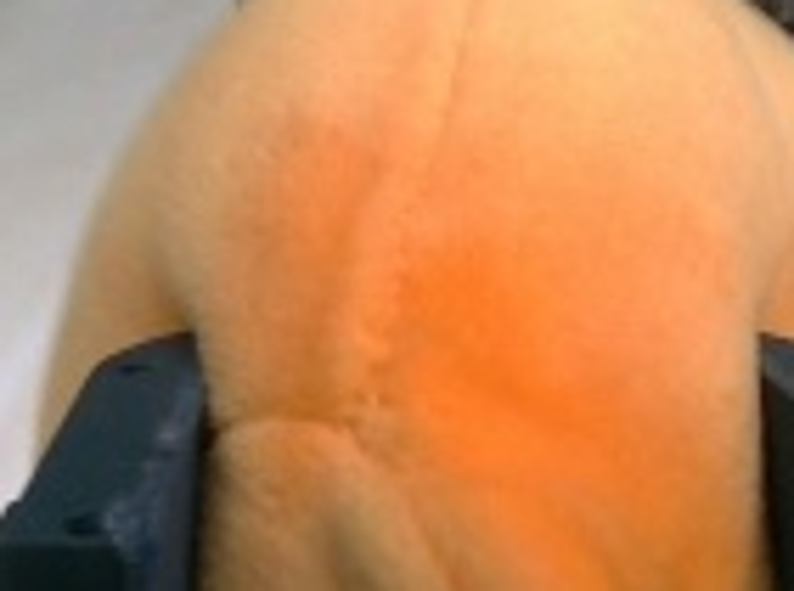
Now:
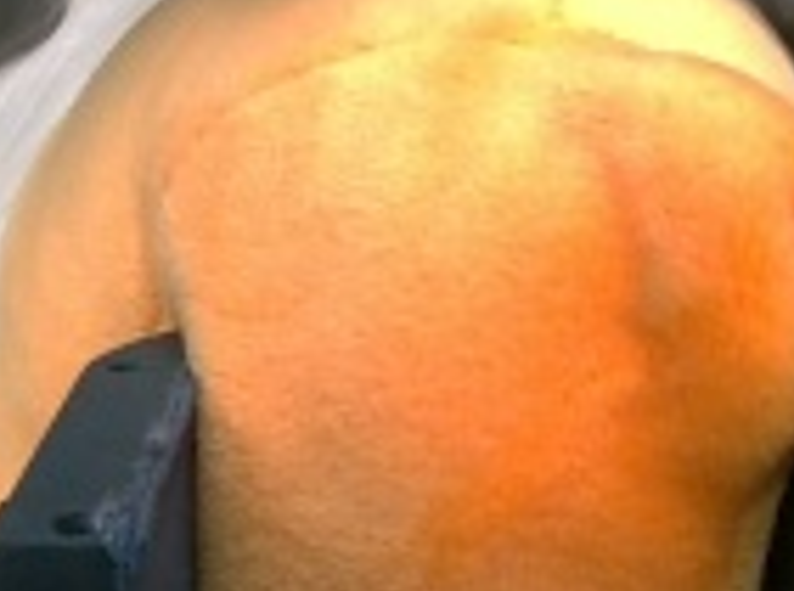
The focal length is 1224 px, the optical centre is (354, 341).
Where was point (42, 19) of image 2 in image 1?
out of view
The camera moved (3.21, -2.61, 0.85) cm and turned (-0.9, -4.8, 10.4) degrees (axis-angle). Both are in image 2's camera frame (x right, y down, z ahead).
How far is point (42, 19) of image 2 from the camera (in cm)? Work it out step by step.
In image 1: out of view, so can't triangulate
Estimated depth ≈ 32.7 cm
